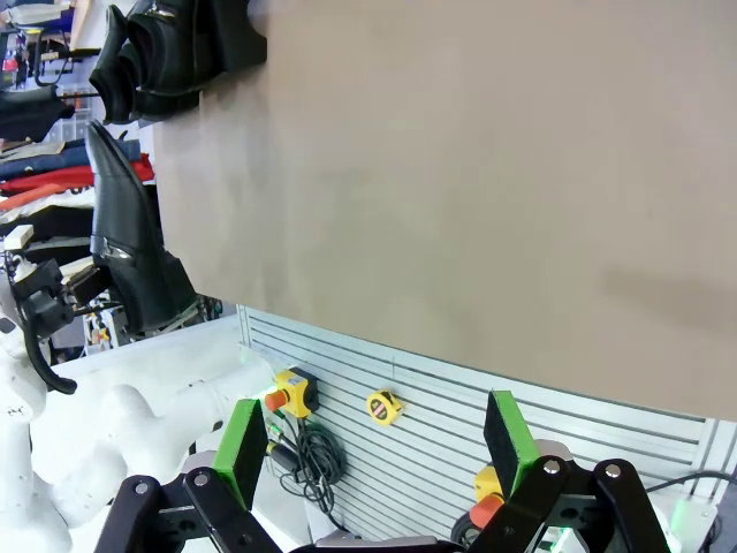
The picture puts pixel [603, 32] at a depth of 24 cm.
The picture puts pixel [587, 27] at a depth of 24 cm.
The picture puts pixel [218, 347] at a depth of 203 cm.
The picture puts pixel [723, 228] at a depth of 21 cm.
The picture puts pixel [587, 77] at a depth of 26 cm.
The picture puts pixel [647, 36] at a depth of 21 cm.
